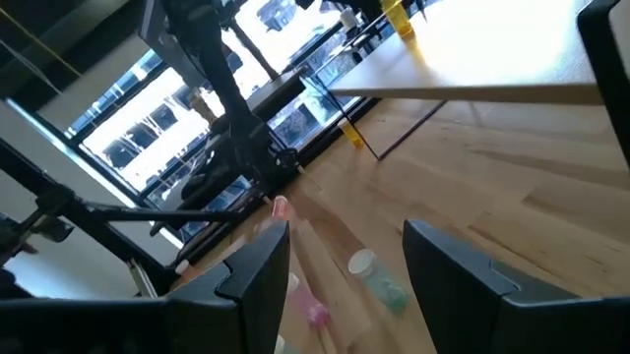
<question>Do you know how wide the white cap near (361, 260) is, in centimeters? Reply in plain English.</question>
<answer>Maybe 2.6 cm.</answer>
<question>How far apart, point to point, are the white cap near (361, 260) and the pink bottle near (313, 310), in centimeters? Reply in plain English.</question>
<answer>Around 11.7 cm.</answer>
